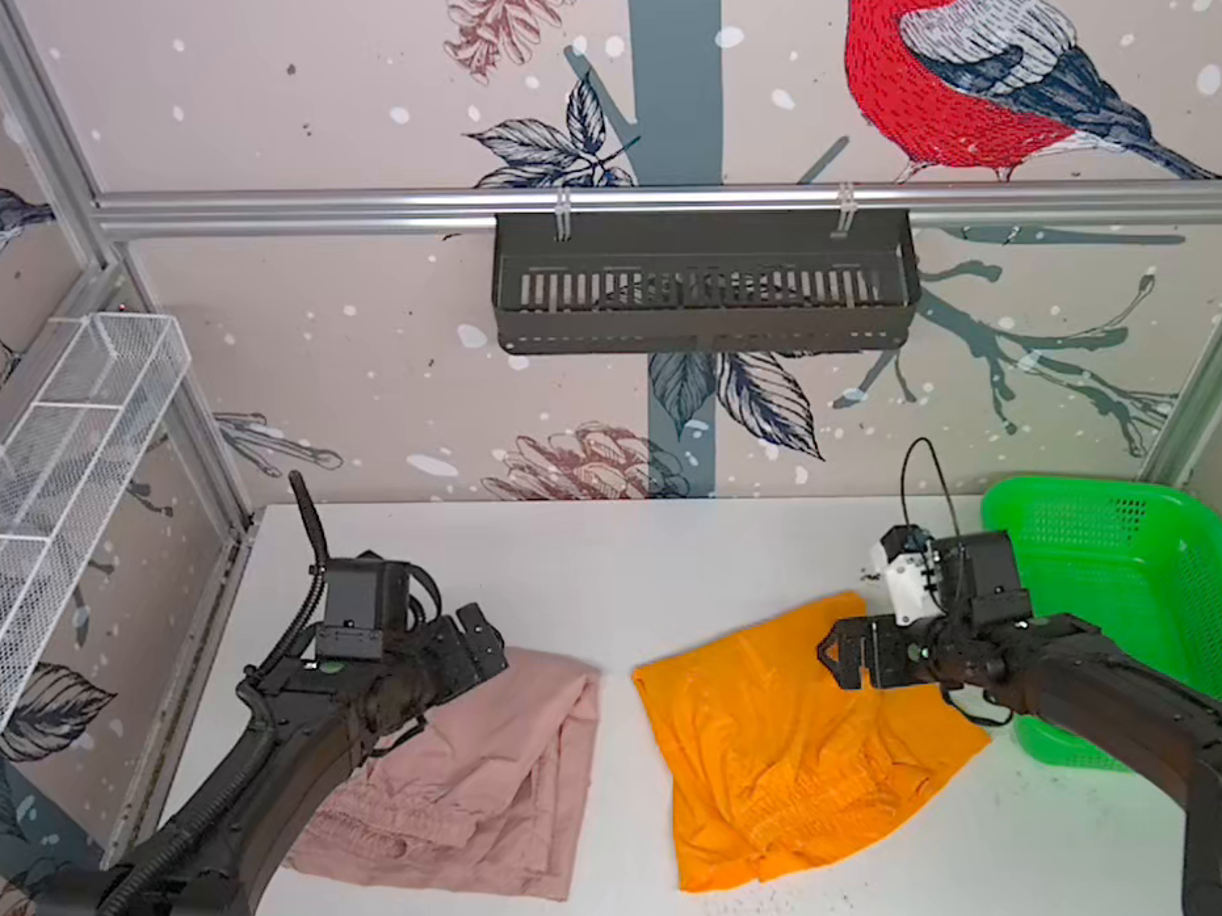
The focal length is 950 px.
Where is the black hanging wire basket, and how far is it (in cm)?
(597, 290), 107.6 cm
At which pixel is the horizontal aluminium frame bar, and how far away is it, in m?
(124, 209), 0.929 m
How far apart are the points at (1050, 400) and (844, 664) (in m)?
0.52
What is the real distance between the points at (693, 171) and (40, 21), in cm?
59.2
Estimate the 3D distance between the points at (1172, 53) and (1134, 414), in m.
0.43
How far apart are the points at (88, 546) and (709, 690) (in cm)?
58.2
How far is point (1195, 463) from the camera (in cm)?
118.0
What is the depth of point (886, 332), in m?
0.93
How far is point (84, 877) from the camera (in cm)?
45.6
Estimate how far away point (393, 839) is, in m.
0.92
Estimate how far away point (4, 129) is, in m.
0.85
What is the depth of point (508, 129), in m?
0.91
